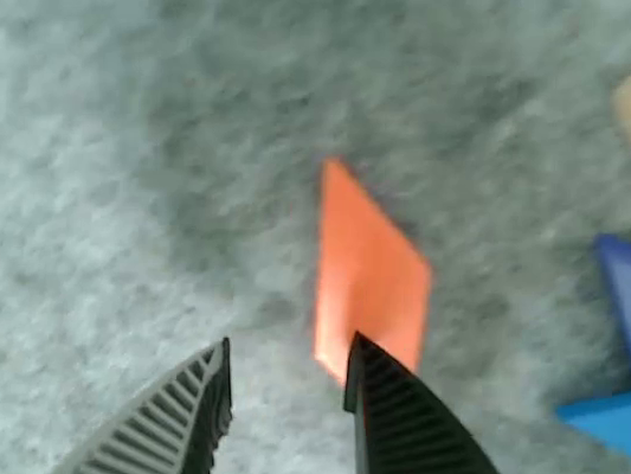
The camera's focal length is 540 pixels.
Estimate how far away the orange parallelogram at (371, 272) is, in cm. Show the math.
True span ~ 2.7 cm
Endpoints: (317, 270), (430, 276)
Apparent span = sqrt((430 - 317)**2 + (276 - 270)**2) = 113 px
Depth = focal length * true span / apparent span = 540 * 2.7 / 113 = 12.9 cm
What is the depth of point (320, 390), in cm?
13.3
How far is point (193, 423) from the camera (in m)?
0.096
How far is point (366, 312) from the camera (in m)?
0.127
